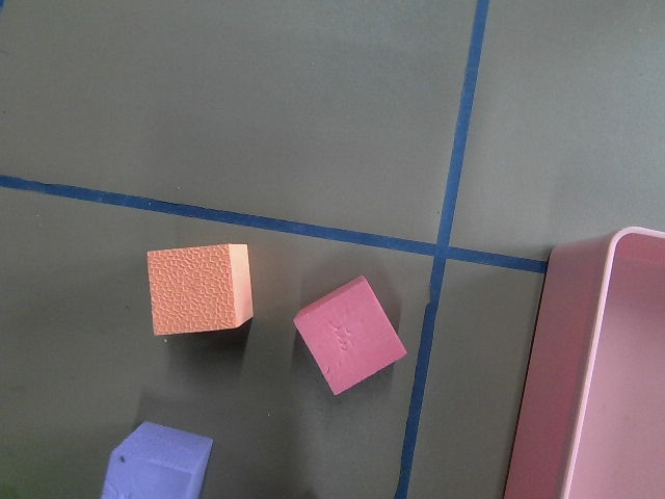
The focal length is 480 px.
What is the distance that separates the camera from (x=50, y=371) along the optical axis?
0.403m

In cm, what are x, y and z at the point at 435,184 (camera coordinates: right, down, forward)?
(8.4, -5.2, 39.7)

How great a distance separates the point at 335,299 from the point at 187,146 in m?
0.183

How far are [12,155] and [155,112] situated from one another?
0.413 ft

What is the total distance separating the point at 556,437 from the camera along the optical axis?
0.322m

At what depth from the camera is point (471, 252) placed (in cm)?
39.7

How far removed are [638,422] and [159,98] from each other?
0.479m

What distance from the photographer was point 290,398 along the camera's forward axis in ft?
1.314

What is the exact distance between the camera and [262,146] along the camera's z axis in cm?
39.9

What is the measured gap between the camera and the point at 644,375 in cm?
39.5

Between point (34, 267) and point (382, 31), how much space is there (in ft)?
1.151

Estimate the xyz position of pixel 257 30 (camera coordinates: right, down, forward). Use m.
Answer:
(-0.064, -0.180, 0.399)

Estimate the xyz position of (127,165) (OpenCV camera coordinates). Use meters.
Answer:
(-0.172, -0.069, 0.401)

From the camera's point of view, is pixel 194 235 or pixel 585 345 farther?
pixel 194 235

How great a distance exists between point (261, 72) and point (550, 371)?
0.325m

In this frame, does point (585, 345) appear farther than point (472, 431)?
No

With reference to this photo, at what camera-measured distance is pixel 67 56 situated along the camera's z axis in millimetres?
401

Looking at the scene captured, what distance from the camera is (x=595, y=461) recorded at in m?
0.396

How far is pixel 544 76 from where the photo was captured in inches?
15.57

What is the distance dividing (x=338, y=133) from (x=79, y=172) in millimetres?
219
